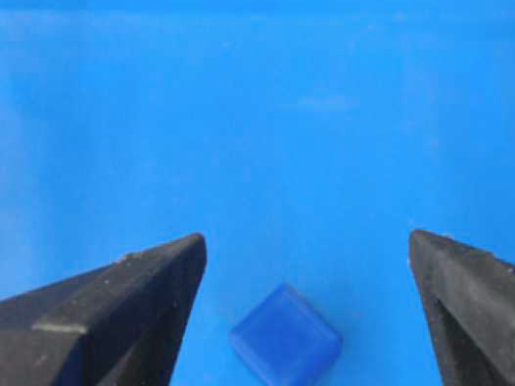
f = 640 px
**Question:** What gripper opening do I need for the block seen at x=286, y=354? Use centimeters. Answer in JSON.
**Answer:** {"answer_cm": 4.0}

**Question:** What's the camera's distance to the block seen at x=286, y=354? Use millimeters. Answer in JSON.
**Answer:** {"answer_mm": 277}

